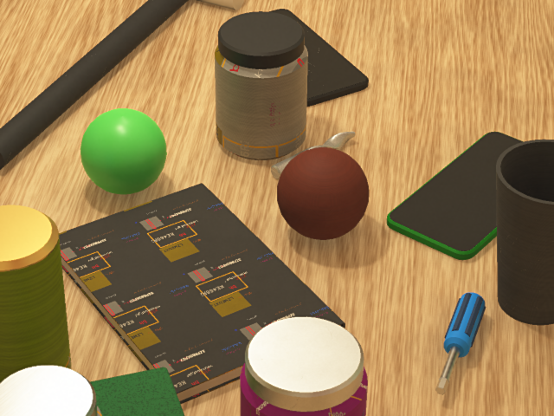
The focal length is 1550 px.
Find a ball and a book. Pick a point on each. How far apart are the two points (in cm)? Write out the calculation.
Ball: at (123, 151), depth ≈ 116.4 cm
Book: at (185, 286), depth ≈ 110.0 cm
Difference in the image plane ≈ 11.1 cm
Depth difference = 116.4 - 110.0 = 6.4 cm
Straight-line distance = sqrt(difference in the image plane^2 + depth difference^2) = sqrt(11.1^2 + 6.4^2) = 12.8 cm
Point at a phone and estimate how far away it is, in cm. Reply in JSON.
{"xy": [456, 202], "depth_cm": 119.0}
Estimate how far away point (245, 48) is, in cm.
119.2
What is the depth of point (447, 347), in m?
1.051
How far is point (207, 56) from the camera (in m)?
1.378
